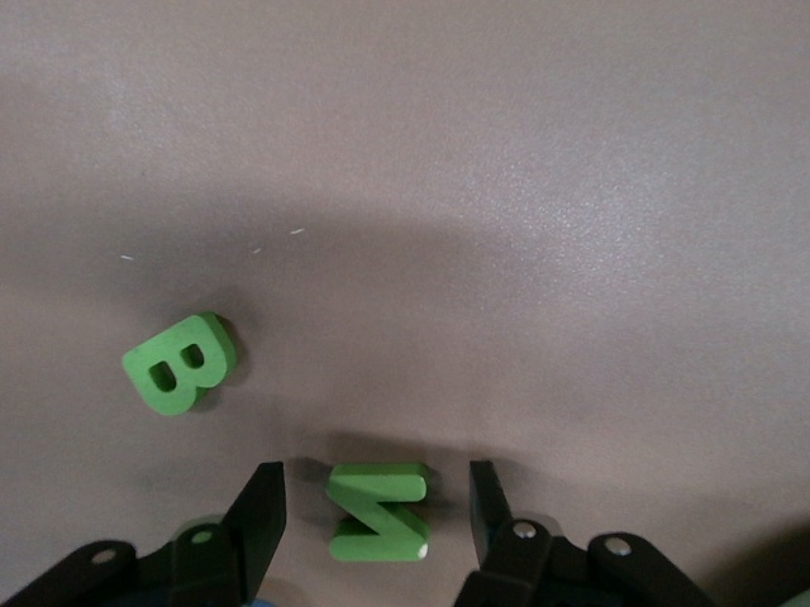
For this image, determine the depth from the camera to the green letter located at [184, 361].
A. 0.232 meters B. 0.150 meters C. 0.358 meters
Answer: B. 0.150 meters
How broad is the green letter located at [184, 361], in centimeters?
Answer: 2.3 centimeters
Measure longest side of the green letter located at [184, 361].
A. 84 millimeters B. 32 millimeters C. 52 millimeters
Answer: B. 32 millimeters
